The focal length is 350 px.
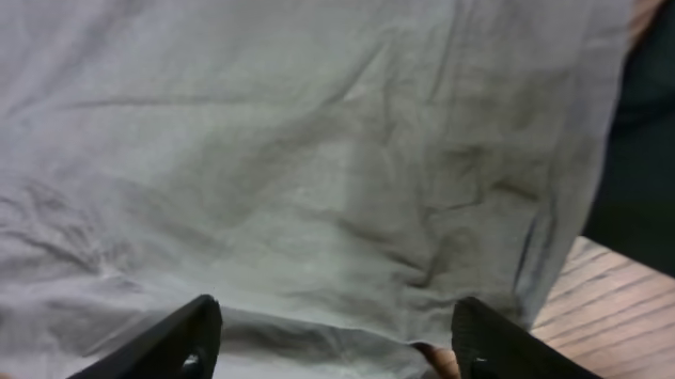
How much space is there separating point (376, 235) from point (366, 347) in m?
0.09

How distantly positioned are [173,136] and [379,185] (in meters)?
0.14

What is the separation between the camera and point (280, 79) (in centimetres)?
19.8

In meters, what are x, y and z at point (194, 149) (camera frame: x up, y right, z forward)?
(0.026, -0.096, 0.231)

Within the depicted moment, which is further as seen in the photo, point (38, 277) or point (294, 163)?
point (38, 277)

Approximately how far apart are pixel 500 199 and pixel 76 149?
0.984ft

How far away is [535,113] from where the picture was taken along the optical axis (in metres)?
0.17

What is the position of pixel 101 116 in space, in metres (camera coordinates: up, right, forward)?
(0.052, -0.168, 0.244)

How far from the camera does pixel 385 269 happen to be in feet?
0.72

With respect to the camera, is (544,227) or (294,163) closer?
(544,227)

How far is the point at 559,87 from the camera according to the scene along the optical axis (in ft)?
0.53

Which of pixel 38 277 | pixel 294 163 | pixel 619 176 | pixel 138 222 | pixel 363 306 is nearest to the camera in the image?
pixel 619 176

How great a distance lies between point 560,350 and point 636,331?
39mm

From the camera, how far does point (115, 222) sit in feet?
0.91

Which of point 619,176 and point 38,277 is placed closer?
point 619,176

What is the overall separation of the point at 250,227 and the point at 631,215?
0.22 metres

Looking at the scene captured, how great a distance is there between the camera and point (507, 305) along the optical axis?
20.5 cm

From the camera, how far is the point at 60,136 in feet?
0.86

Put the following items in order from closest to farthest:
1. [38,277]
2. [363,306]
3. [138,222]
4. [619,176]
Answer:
[619,176] < [363,306] < [138,222] < [38,277]

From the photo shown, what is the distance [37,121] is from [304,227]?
227 millimetres

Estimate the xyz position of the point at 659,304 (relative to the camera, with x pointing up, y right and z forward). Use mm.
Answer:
(-60, 168, 180)

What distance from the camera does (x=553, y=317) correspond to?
199 millimetres

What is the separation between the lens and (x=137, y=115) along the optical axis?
9.24 inches
